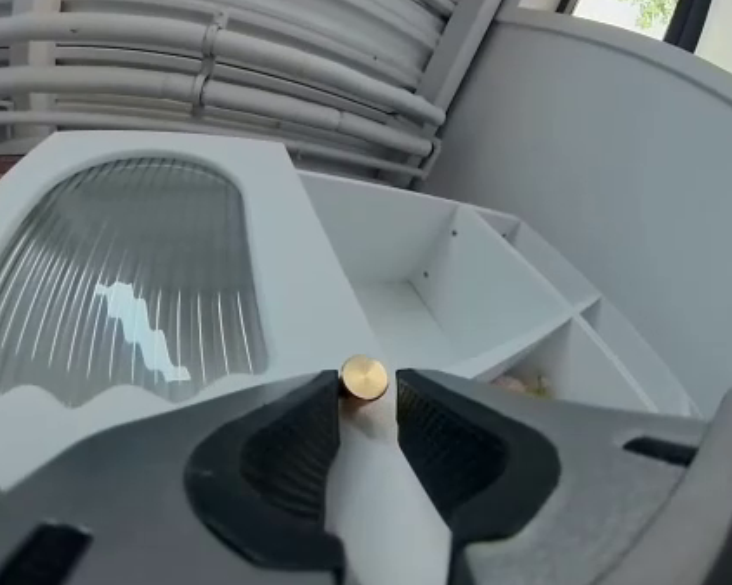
For pixel (163, 77) and pixel (328, 19), which is farther from the camera? Use a full sentence.
Answer: In terms of distance to the camera, between pixel (163, 77) and pixel (328, 19) the larger belongs to pixel (328, 19).
Along the viewing direction, how far away is pixel (443, 157)? I need it in meters. Tell me briefly.
Answer: The camera is separated from pixel (443, 157) by 1.251 m.
Is the camera closer to pixel (493, 308) than to pixel (183, 72)?
Answer: Yes
What distance is pixel (535, 250) from the camera at? I need it in meters. Tell me briefly.
Answer: Pixel (535, 250) is at a depth of 0.664 m.
distance camera pixel (573, 212)
I need it in meters. Tell me briefly.
Answer: The camera's distance to pixel (573, 212) comes out to 0.781 m.
What is the Euclidean distance between pixel (493, 308) and pixel (183, 72)? I need it in meters. Tell me briefly.
Answer: Straight-line distance, pixel (493, 308) to pixel (183, 72): 1.378 m.
